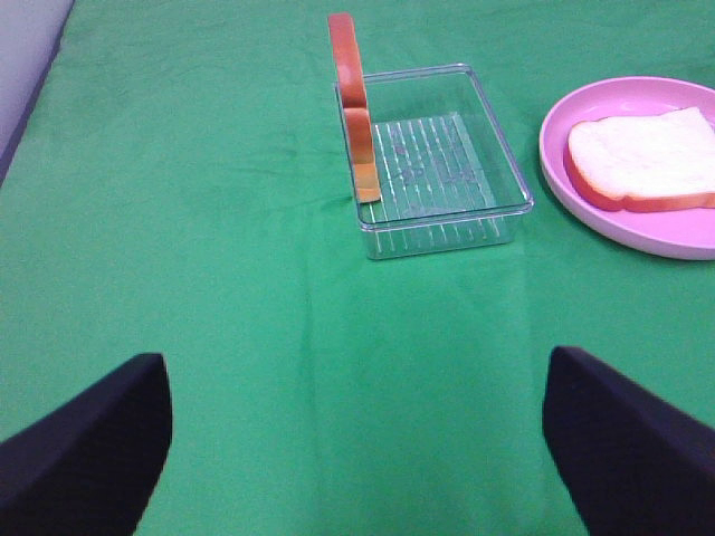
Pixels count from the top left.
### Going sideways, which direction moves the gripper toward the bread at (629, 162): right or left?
right

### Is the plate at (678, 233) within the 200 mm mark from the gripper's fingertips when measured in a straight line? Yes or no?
no

